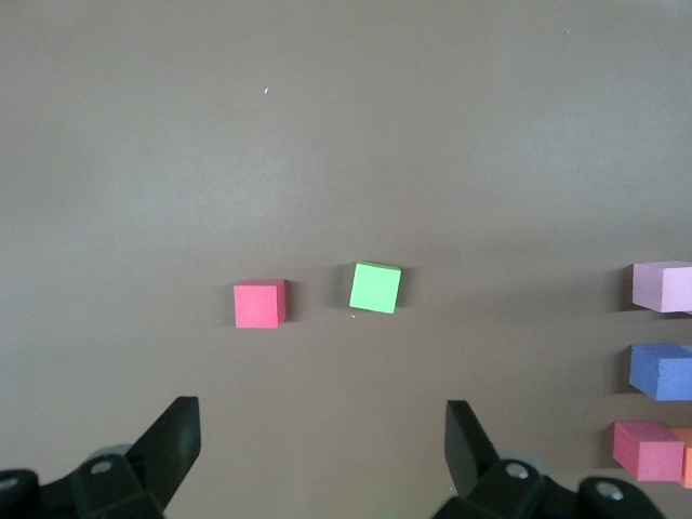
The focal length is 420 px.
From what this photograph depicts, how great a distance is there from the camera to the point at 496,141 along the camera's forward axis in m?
0.59

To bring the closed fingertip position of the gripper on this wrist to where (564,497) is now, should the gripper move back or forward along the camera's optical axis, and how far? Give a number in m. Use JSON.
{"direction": "back", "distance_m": 0.062}

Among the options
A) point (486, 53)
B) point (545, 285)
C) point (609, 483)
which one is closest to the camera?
point (609, 483)

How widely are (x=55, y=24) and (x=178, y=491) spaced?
28.89 inches

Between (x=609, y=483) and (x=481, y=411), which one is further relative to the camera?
(x=481, y=411)

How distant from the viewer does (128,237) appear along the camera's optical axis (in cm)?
62.9

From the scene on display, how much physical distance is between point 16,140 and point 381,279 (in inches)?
22.69

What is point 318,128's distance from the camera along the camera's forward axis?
1.964 ft

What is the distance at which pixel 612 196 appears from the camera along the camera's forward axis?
0.59 metres

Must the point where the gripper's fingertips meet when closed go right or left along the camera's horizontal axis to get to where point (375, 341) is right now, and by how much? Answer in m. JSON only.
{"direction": "right", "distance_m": 0.050}

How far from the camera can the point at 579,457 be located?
64.6 cm

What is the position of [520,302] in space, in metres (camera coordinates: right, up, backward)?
(0.254, -0.056, -0.619)

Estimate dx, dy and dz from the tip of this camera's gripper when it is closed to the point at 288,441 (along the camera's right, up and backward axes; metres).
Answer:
(-0.087, -0.219, -0.497)

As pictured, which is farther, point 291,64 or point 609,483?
point 291,64

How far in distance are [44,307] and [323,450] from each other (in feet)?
1.61

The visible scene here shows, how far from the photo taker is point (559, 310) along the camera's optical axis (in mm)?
619

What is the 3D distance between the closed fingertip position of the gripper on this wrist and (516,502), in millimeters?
86

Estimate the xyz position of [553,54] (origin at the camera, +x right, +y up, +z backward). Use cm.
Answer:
(28.2, 29.0, -57.5)

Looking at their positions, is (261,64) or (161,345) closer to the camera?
(261,64)

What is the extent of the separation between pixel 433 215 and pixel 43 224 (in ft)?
1.92

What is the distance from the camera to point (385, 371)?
0.64m

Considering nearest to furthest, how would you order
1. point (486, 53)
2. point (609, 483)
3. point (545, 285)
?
point (609, 483) < point (486, 53) < point (545, 285)

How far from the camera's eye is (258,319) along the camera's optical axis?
576mm

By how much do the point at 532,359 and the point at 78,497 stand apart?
639 millimetres

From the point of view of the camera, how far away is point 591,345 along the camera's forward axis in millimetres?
624

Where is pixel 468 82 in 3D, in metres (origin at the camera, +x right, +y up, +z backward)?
(0.167, 0.254, -0.583)

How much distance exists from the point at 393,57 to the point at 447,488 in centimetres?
65.5
